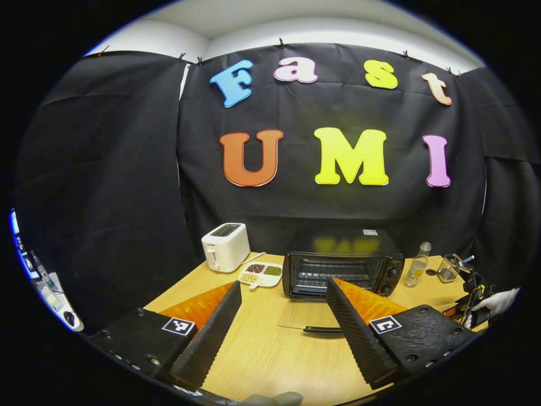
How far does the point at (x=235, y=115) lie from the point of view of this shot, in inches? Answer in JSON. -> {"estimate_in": 29.8}
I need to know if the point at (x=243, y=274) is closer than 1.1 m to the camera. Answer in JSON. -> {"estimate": true}
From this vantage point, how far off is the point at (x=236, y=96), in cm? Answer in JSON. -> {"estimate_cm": 72.9}
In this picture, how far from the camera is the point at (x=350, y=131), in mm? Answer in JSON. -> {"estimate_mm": 665}
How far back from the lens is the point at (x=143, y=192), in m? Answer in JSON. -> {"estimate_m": 0.625}
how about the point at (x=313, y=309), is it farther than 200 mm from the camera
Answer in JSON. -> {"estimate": true}
